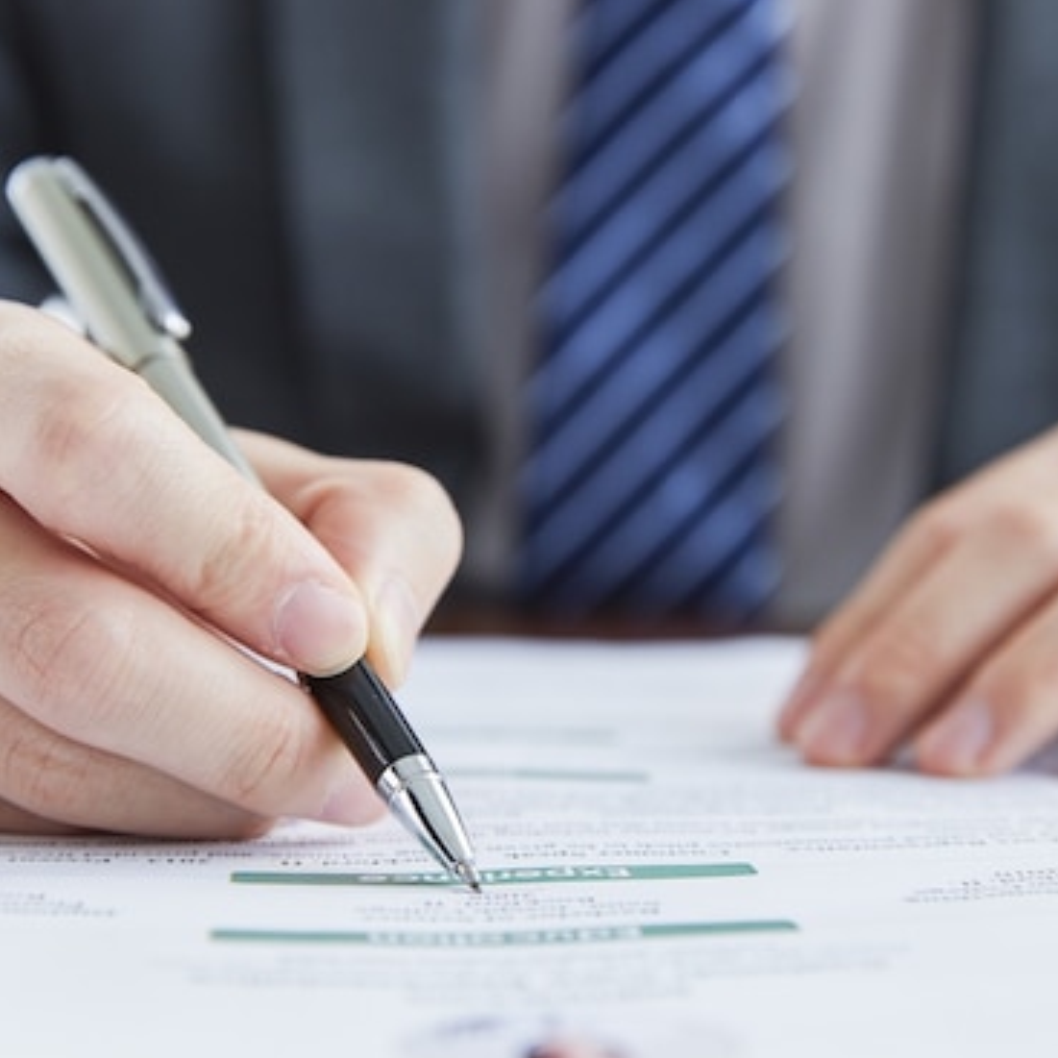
The span of the pen clip from edge to edge is 0.2 inches.
The depth of the pen clip is 16.1 inches.
The length of the silver pen is about 5.1 inches.
Taking depth into account, the silver pen at 162,361 and the pen clip at 122,249 are 1.0 inches apart.
